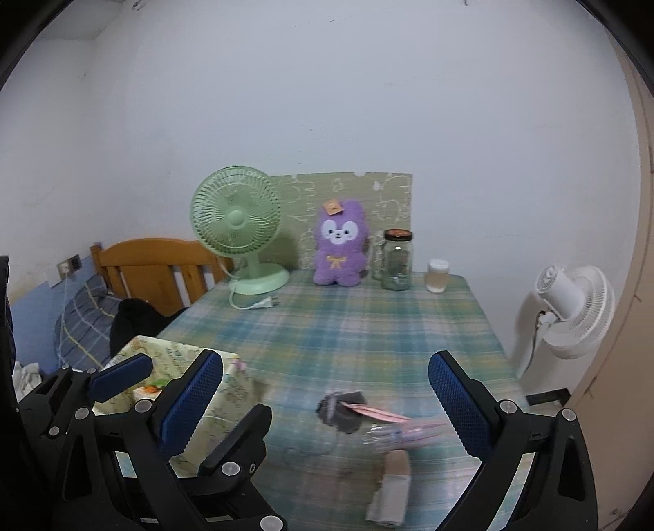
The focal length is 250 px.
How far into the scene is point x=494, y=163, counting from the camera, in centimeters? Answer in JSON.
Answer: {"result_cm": 51.3}
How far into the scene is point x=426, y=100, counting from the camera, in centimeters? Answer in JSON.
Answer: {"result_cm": 48.7}
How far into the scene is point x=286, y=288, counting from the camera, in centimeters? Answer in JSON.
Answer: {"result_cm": 64.4}
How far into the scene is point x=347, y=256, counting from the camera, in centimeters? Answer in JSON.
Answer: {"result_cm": 61.2}
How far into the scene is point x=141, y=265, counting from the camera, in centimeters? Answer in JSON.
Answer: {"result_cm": 86.7}
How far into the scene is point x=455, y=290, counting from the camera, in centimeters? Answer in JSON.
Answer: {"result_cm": 58.3}
